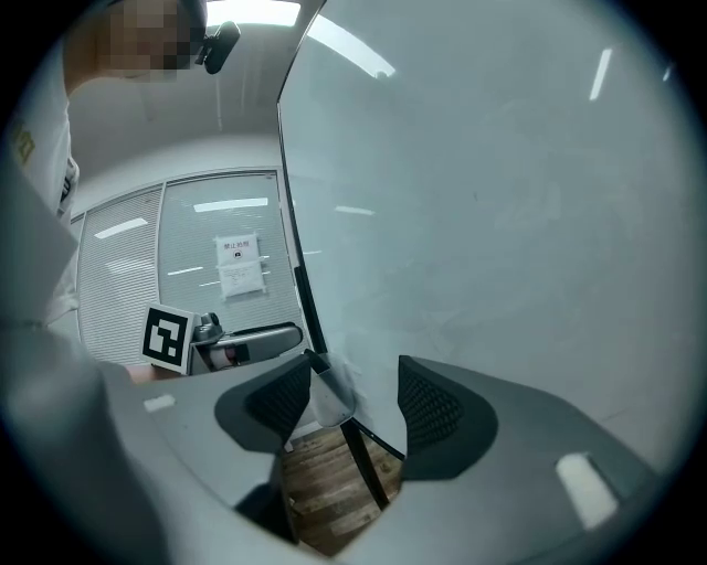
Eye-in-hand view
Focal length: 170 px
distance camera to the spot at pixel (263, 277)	1167 mm
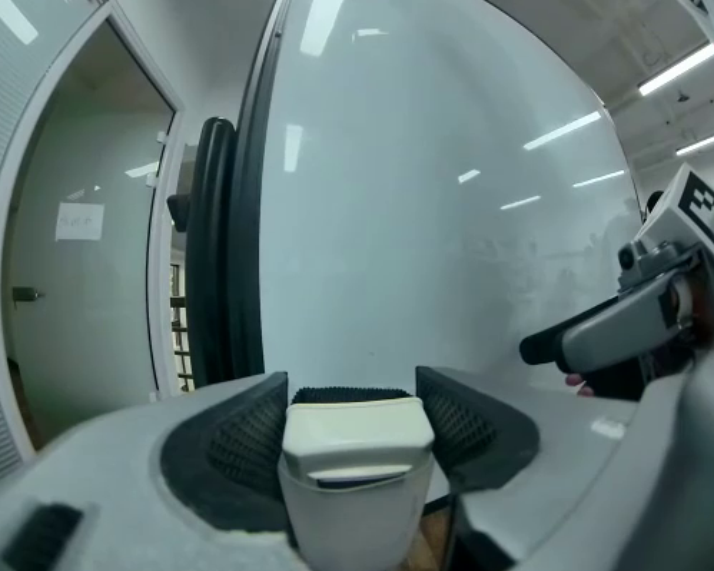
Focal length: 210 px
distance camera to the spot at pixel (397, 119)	146 mm
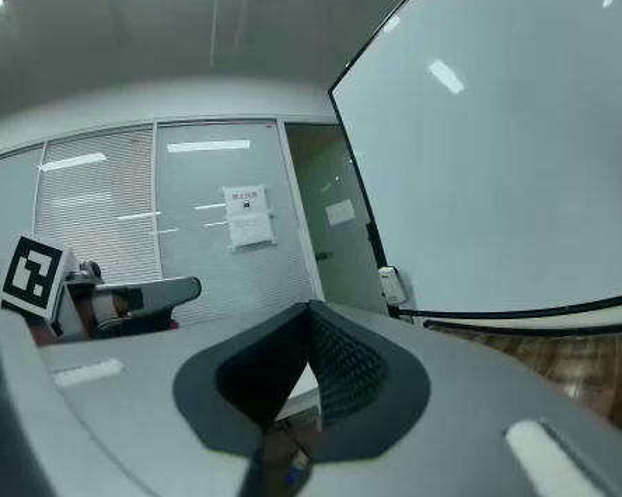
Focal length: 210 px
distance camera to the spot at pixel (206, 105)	1460 mm
